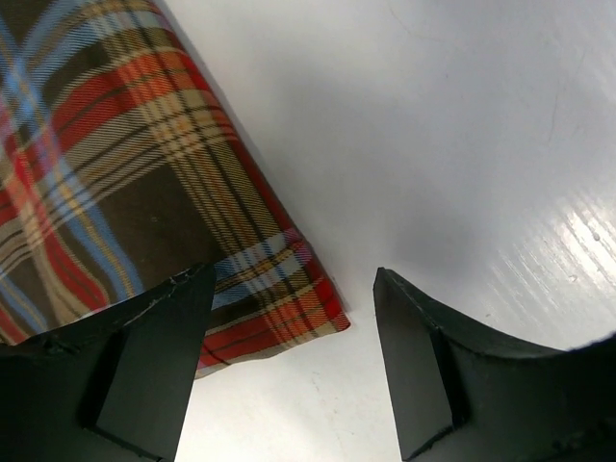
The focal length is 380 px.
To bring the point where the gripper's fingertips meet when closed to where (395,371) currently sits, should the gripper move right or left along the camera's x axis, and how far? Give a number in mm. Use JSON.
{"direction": "right", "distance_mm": 33}

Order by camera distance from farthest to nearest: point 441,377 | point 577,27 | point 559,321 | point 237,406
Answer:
point 237,406, point 559,321, point 577,27, point 441,377

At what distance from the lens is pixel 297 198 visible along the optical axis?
0.164 metres

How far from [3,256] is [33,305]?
0.032 metres

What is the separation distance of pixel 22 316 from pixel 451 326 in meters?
0.253

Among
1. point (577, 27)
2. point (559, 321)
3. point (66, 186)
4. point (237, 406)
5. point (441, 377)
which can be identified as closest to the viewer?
point (441, 377)

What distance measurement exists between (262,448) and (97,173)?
0.643ft

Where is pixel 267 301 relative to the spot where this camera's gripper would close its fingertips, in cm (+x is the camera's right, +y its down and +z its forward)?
(-1.2, 1.3, 1.5)

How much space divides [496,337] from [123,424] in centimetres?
8.2

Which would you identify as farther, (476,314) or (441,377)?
(476,314)

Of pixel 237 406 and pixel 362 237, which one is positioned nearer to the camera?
pixel 362 237

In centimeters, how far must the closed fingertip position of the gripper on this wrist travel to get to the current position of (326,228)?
2.8

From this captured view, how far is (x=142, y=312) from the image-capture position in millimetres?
95

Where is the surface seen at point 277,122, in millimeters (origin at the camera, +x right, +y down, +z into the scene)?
(-12, -46, 156)

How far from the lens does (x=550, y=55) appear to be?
0.363 feet

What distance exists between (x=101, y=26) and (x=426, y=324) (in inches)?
6.17

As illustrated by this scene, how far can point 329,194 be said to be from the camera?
158 mm

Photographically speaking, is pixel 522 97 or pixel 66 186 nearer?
pixel 522 97

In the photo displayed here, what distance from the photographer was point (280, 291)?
16.4cm

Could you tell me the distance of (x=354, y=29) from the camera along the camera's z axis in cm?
13.0

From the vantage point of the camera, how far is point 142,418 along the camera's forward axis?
89 millimetres

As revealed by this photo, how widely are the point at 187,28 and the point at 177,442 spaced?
15.6 centimetres

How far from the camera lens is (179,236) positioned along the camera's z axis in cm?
15.8

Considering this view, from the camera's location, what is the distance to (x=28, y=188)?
0.609ft

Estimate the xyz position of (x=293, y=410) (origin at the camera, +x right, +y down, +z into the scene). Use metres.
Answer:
(-0.009, 0.102, 0.218)

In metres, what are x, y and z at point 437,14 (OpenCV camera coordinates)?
(0.041, -0.070, 0.119)

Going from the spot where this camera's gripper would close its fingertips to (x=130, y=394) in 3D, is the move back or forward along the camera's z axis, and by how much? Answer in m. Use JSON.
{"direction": "back", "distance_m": 0.067}
